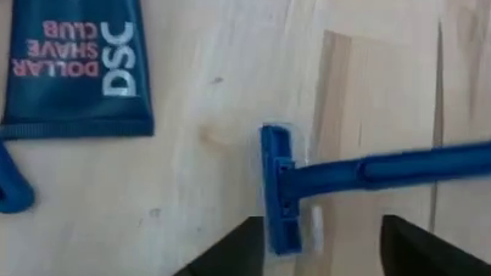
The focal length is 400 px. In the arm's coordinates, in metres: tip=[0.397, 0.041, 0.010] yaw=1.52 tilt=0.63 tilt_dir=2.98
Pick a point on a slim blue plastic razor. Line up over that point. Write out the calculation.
Slim blue plastic razor: pixel (417, 170)
Going straight down, the gripper lands at: (321, 244)
Gap right in the picture ≈ 0.022 m
Gap up in the picture ≈ 0.017 m
Picture right, in the arm's axes = (cos(yaw), sin(yaw)) = (cos(1.52), sin(1.52)) = (0.051, 0.999)
Picture up, in the arm's axes = (-sin(yaw), cos(yaw)) = (-0.999, 0.051)
Move = gap right * picture right + gap up * picture up = 0.022 * (0.051, 0.999) + 0.017 * (-0.999, 0.051) = (-0.016, 0.023) m
Target = tip + move = (0.397, 0.041) + (-0.016, 0.023) = (0.381, 0.064) m
Length of the move = sqrt((-0.016)^2 + 0.023^2) = 0.028 m
Lined up before moving (within 0.02 m)? 0.028 >= 0.02, so no
